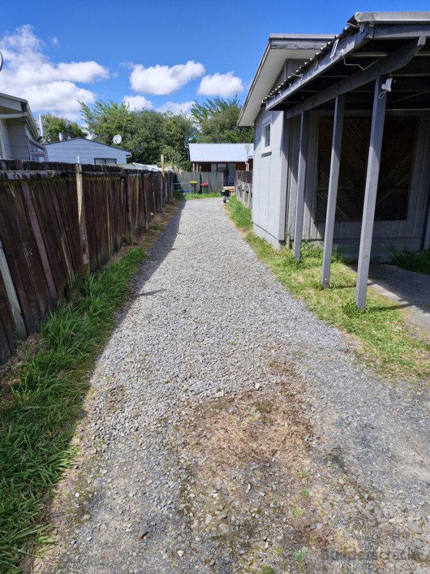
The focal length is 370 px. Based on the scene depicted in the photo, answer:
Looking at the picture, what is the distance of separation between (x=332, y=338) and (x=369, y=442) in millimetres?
1628

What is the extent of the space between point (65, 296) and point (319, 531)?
3.61 metres

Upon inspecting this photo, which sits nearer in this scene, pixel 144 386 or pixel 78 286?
pixel 144 386

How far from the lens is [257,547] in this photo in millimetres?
1885

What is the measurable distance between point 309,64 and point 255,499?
4.64 m

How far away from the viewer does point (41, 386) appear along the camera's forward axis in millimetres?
2973

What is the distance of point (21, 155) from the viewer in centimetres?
1088

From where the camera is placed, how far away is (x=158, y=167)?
2922 cm

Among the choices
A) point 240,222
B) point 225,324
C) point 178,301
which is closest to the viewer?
point 225,324

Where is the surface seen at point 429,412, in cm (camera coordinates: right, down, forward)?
(165, 97, 284)

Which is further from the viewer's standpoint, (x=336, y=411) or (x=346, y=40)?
(x=346, y=40)

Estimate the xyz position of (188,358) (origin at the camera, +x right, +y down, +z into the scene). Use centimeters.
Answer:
(-27, 72, 371)

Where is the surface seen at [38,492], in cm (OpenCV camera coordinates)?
(-103, 120, 214)

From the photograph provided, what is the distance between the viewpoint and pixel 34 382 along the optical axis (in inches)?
117

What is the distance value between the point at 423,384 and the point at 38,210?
4.01 meters

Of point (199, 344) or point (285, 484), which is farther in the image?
point (199, 344)

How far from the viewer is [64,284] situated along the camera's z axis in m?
4.38

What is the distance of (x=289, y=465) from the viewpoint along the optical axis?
93.7 inches

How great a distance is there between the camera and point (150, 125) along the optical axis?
44.5 meters

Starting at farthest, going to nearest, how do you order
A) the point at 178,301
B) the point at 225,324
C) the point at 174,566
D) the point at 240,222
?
the point at 240,222, the point at 178,301, the point at 225,324, the point at 174,566

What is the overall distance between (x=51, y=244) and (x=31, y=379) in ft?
5.39

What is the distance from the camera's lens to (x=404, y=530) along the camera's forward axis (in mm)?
1929

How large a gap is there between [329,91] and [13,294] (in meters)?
4.71
